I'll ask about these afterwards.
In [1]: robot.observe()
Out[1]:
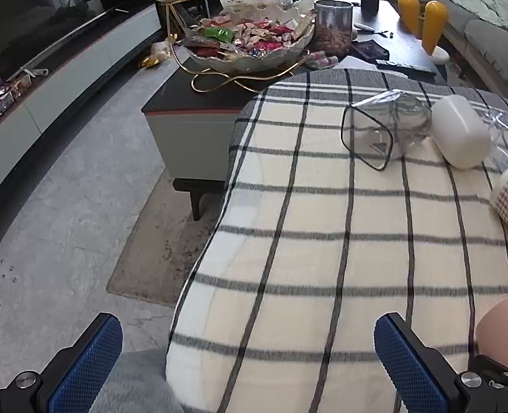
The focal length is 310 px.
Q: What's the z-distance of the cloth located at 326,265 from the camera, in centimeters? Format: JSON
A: {"result_cm": 24.3}
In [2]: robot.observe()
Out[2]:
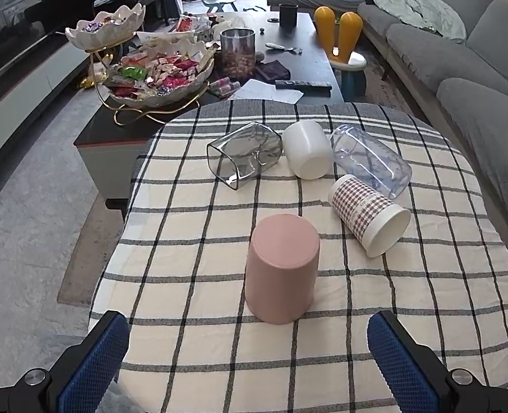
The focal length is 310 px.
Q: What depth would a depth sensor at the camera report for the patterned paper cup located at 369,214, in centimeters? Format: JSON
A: {"result_cm": 33.2}
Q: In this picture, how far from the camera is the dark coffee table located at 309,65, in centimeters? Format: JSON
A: {"result_cm": 93.4}
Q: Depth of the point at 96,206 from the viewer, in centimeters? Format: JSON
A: {"result_cm": 109.0}
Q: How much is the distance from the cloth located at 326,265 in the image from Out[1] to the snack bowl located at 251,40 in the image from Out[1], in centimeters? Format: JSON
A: {"result_cm": 53.0}
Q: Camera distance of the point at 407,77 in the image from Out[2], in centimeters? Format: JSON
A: {"result_cm": 137.8}
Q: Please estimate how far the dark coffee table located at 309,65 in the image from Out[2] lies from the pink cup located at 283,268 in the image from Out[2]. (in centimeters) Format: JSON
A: {"result_cm": 88.5}
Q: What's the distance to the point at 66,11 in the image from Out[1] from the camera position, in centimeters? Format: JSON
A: {"result_cm": 137.2}
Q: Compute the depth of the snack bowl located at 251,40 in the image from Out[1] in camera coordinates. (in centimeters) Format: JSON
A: {"result_cm": 58.3}
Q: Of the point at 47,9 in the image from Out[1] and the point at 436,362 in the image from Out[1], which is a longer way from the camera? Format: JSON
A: {"result": "point at 47,9 in the image from Out[1]"}
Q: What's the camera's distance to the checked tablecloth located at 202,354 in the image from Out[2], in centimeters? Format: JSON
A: {"result_cm": 28.6}
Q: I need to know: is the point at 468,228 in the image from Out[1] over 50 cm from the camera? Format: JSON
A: {"result": false}
